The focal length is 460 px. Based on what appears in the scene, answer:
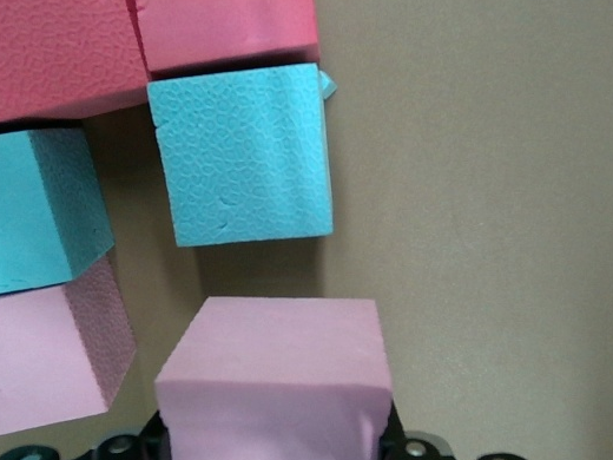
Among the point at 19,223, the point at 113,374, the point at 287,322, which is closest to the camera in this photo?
the point at 287,322

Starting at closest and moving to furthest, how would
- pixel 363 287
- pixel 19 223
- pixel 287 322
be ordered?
pixel 287 322 → pixel 19 223 → pixel 363 287

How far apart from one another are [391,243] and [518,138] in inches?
2.98

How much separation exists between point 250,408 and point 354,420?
0.028m

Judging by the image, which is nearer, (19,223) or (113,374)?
(19,223)

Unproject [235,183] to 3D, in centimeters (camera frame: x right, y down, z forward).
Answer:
(-2.5, -1.6, 16.3)

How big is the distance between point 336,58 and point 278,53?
60 mm

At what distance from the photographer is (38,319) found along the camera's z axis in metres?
0.179

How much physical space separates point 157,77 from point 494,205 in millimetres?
159

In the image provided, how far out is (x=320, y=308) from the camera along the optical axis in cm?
15.9

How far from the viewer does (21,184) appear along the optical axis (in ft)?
0.548

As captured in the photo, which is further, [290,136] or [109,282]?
[109,282]

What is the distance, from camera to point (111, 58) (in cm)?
15.6

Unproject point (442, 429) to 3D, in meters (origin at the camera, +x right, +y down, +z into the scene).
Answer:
(0.076, 0.112, 0.249)

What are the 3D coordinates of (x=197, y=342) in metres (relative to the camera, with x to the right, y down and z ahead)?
(-0.033, 0.034, 0.137)

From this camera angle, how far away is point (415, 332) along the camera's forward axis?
23.7cm

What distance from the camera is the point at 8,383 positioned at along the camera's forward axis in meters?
0.183

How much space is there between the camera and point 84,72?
0.518 feet

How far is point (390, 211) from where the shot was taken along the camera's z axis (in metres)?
0.222

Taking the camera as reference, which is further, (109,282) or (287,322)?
(109,282)

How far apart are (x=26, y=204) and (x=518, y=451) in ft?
0.893

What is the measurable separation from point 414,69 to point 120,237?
16.4 cm

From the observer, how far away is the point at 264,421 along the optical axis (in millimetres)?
121
